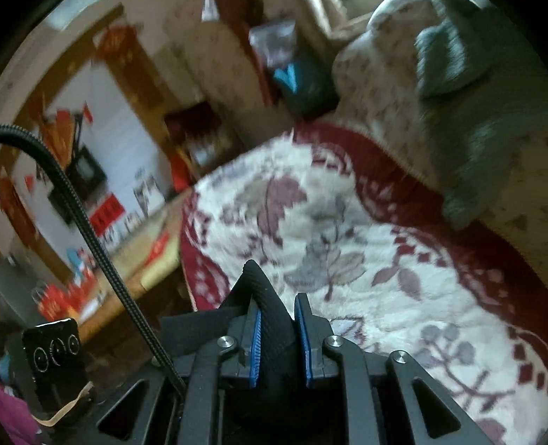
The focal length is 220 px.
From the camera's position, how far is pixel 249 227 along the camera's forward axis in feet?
1.322

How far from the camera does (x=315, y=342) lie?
77 millimetres

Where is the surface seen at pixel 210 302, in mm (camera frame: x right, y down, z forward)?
(-119, 148, 371)

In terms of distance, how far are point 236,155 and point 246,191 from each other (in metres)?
0.994

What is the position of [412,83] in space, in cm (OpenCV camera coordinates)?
(29.7, -31.6, 32.6)

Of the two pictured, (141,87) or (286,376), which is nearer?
(286,376)

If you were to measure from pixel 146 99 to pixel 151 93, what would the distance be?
56 millimetres

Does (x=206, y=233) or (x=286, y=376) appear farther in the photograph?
(x=206, y=233)

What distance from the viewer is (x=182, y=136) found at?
1166 millimetres

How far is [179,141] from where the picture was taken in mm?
1173

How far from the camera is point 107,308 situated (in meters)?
0.588

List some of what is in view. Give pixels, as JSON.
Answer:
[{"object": "grey fluffy towel", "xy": [462, 112]}]

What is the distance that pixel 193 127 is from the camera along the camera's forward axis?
1.175 meters

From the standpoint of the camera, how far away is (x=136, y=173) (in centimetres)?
154.3

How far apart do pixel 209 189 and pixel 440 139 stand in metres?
0.540

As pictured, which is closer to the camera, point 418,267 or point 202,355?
point 202,355

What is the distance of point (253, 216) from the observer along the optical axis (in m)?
0.411

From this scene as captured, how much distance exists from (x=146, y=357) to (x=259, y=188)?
89.0 cm
